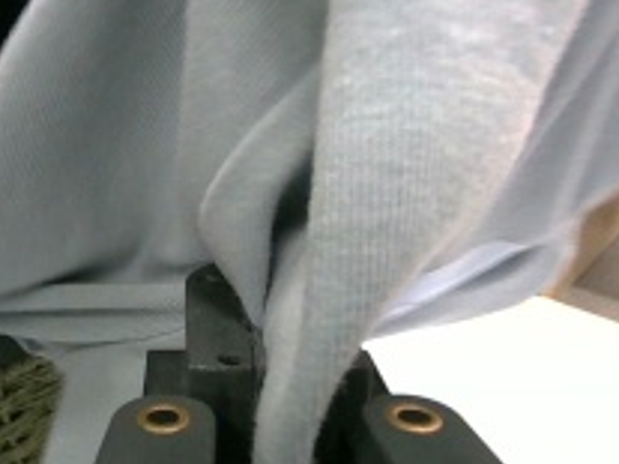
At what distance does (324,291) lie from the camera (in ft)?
0.236

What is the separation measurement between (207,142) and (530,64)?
0.139 ft

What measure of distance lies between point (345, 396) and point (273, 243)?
0.075ft

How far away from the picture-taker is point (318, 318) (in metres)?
0.073

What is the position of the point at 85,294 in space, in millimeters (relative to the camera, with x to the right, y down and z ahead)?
(-47, 13, 131)

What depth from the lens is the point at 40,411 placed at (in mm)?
245

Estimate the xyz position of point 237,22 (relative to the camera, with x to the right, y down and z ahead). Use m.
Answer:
(-0.010, -0.028, 0.088)

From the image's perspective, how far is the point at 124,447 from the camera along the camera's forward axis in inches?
2.50

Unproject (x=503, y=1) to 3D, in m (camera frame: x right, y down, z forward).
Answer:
(0.019, -0.023, 0.072)

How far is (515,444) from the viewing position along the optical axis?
0.308 meters

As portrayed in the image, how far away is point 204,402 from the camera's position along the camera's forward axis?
0.080 m

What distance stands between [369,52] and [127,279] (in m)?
0.081

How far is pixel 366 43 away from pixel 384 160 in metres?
0.012

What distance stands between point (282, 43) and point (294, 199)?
2.1 centimetres

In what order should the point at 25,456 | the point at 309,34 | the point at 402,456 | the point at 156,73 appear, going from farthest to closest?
1. the point at 25,456
2. the point at 156,73
3. the point at 309,34
4. the point at 402,456

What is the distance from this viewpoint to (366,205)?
7.1cm

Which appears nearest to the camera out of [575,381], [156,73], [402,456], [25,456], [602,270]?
[402,456]

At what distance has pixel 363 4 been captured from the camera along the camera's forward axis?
0.070m

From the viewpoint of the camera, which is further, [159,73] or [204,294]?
[159,73]

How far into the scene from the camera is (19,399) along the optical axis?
0.772 feet

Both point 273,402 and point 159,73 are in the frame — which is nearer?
point 273,402

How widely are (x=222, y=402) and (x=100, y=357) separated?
0.081 meters

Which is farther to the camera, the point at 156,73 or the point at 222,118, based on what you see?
the point at 156,73
